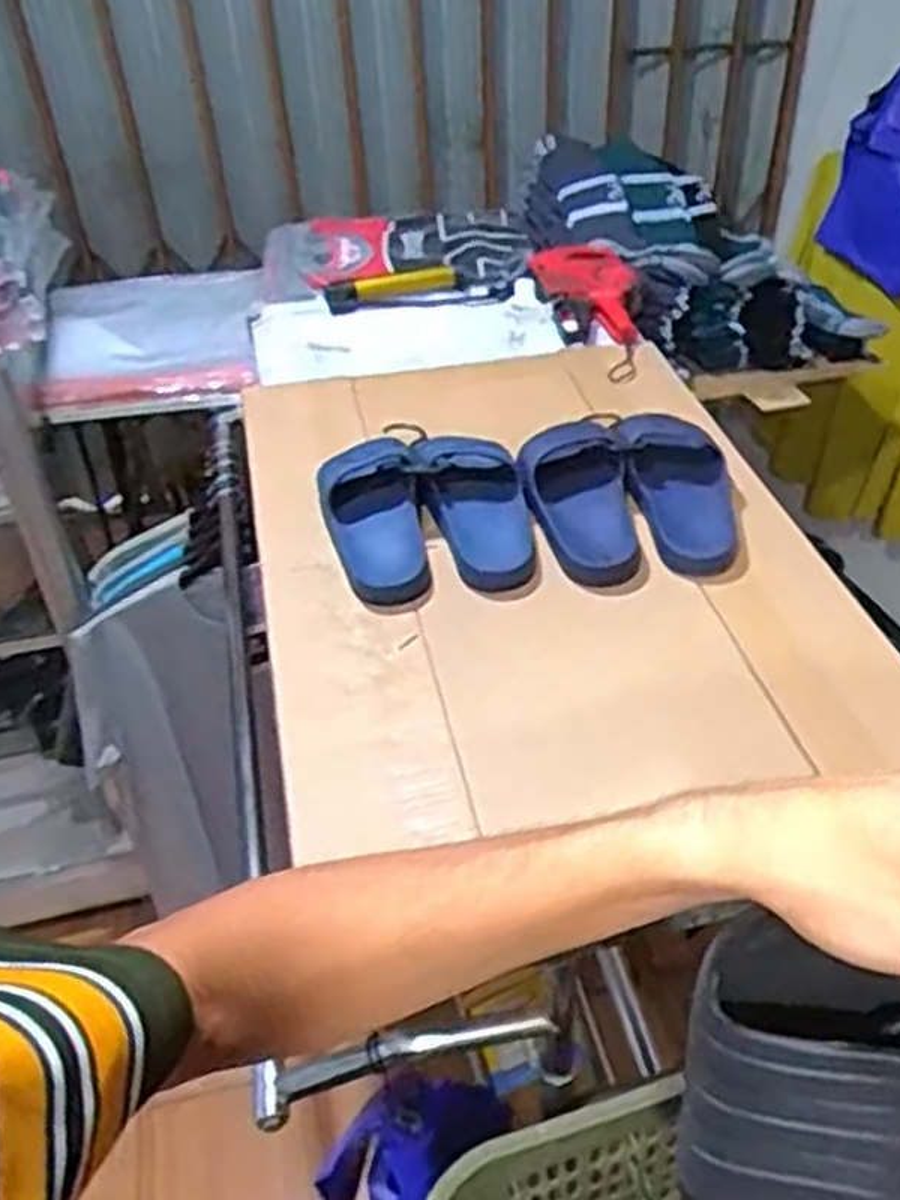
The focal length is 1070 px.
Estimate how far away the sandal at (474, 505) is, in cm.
101.2
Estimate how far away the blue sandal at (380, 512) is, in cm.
98.8
